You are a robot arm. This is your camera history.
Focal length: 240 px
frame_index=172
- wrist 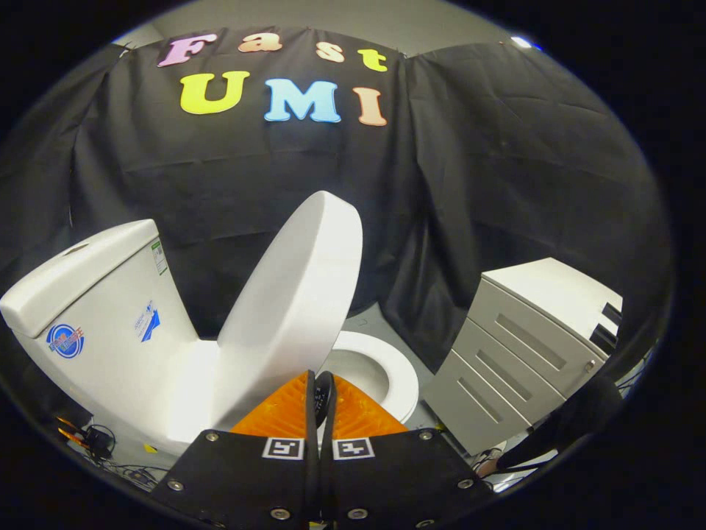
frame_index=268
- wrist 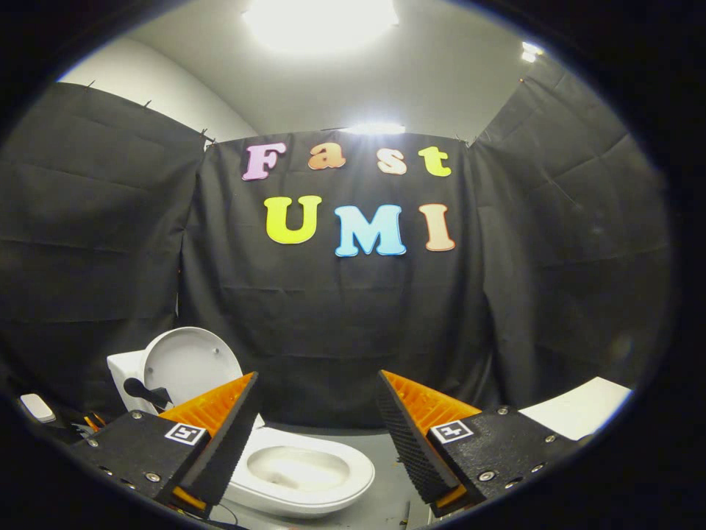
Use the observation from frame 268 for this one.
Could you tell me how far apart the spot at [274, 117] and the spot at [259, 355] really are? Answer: 2851 millimeters
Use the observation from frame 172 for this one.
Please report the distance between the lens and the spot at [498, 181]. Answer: 813 millimeters
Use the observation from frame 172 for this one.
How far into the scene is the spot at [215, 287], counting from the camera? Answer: 993 millimeters
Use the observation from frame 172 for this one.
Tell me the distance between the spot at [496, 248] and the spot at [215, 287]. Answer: 1308 millimeters
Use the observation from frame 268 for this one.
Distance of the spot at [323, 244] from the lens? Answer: 1222 millimeters
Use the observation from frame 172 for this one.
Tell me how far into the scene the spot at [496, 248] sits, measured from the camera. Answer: 893 millimeters
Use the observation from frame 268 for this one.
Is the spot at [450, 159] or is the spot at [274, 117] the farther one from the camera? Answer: the spot at [274, 117]
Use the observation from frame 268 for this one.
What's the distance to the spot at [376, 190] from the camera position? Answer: 1282 millimeters
